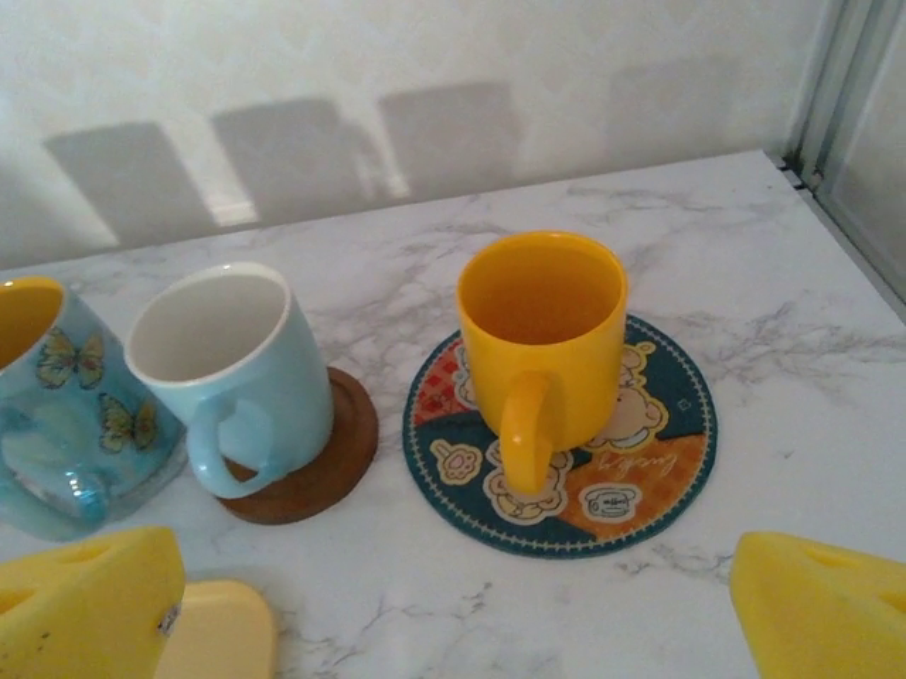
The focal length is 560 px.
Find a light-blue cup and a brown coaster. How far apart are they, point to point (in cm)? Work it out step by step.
Light-blue cup: pixel (221, 345), depth: about 30.7 cm
Brown coaster: pixel (316, 487), depth: about 31.5 cm
Gap in the image plane: about 9.5 cm
Depth gap = 31.5 - 30.7 = 0.8 cm
Total distance = sqrt(gap in the image plane^2 + depth gap^2) = sqrt(9.5^2 + 0.8^2) = 9.5 cm
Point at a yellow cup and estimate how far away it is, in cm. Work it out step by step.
Pixel: (542, 293)
Opposite edges: (529, 232), (572, 446)
Size in pixels = sqrt((572 - 529)^2 + (446 - 232)^2) = 218 px
Physical size: about 11.4 cm
Distance from the camera = focal length * physical size / size in pixels = 560 * 11.4 / 218 = 29.3 cm
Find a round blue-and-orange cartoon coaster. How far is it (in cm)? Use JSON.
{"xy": [620, 487], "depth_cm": 29.3}
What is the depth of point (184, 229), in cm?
53.6
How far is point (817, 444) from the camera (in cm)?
29.4
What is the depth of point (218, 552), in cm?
30.8
